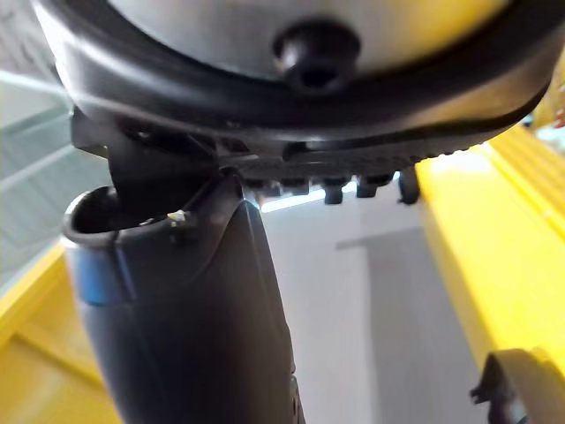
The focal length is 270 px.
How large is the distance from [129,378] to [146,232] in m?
0.035

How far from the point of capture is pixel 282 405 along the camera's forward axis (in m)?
0.082

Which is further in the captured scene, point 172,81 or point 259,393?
point 259,393

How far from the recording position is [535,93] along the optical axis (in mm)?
58

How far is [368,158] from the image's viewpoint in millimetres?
70

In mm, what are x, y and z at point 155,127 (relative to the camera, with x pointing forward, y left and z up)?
(61, 30, 20)

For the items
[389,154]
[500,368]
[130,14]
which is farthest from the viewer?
[500,368]

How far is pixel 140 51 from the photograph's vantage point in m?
0.051

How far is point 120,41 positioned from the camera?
49mm

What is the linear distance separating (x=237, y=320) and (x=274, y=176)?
41mm

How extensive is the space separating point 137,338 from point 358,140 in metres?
0.065

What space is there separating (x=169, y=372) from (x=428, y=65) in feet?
0.277

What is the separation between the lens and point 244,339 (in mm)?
69

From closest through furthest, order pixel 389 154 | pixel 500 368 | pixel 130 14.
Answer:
pixel 130 14
pixel 389 154
pixel 500 368

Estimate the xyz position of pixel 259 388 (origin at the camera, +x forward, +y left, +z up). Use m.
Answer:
(0.074, 0.008, -0.048)

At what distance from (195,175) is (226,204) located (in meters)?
0.011

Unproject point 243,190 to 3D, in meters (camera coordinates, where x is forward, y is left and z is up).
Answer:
(0.077, 0.013, 0.007)

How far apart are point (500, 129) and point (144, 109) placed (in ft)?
0.270

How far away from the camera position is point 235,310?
0.217 feet

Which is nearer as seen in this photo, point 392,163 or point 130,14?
point 130,14

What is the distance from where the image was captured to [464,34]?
0.154 feet

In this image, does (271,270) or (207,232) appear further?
(271,270)

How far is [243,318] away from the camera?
0.225ft
